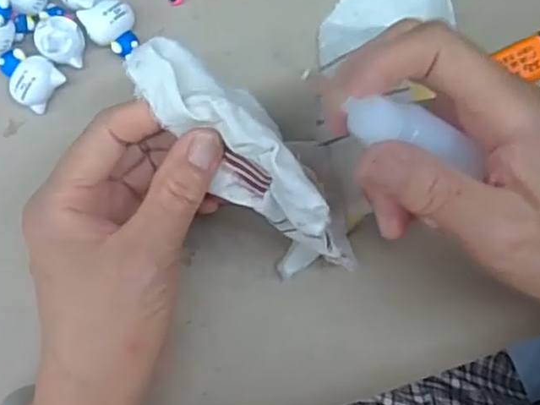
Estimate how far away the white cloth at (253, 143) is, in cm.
23.8
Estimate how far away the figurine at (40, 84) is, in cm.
31.3
